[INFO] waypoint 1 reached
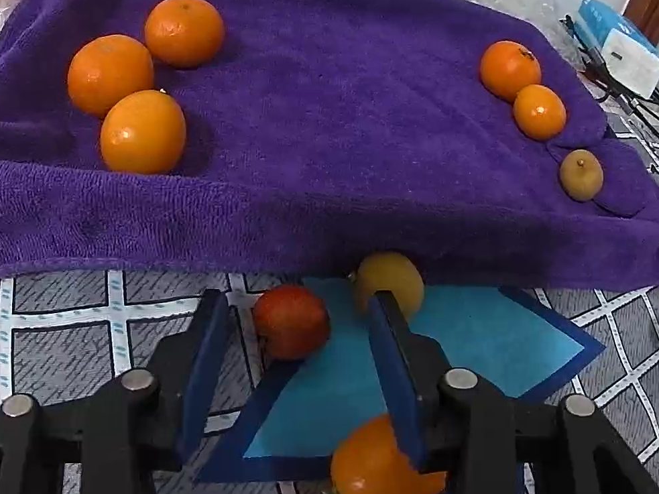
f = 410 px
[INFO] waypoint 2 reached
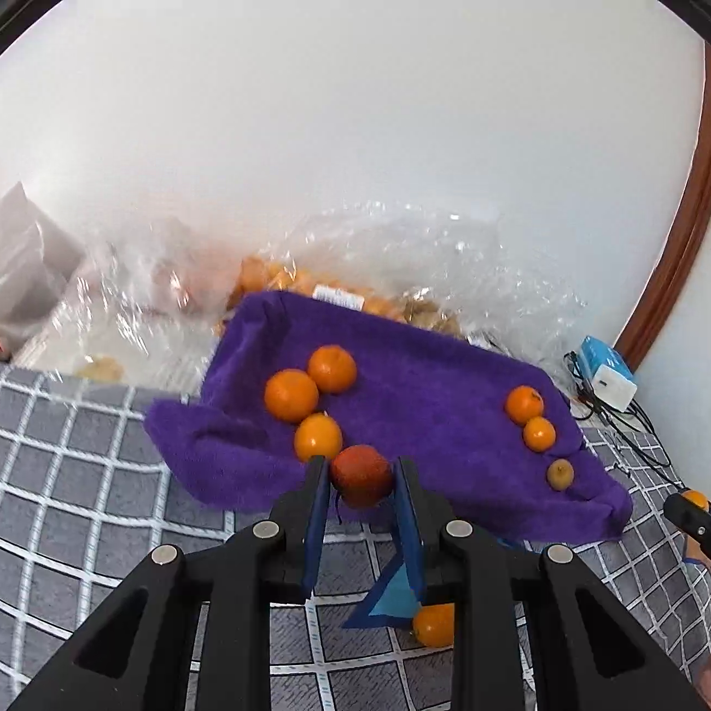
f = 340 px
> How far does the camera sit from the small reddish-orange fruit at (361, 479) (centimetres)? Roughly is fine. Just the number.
12
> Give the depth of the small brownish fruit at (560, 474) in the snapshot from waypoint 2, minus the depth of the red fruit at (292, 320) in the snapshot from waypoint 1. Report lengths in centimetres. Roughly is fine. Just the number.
14
